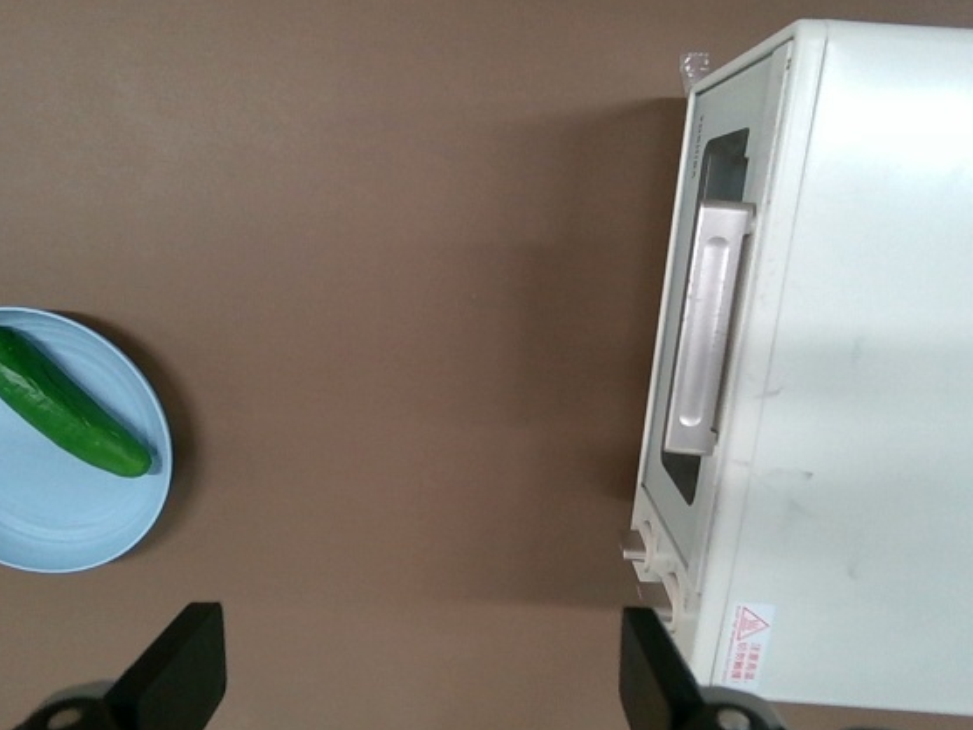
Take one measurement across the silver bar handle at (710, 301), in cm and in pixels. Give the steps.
True size: about 13.2 cm
Opposite edges: (685, 453), (727, 203)
Size in pixels = sqrt((727 - 685)^2 + (453 - 203)^2) = 254 px
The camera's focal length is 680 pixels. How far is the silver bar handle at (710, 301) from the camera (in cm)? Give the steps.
Distance = focal length * true size / size in pixels = 680 * 13.2 / 254 = 35.3 cm
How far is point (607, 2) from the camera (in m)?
0.482
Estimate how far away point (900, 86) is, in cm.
30.0
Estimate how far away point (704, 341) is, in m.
0.349
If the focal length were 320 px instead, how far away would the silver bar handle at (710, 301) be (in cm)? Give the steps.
Distance = focal length * true size / size in pixels = 320 * 13.2 / 254 = 16.6 cm
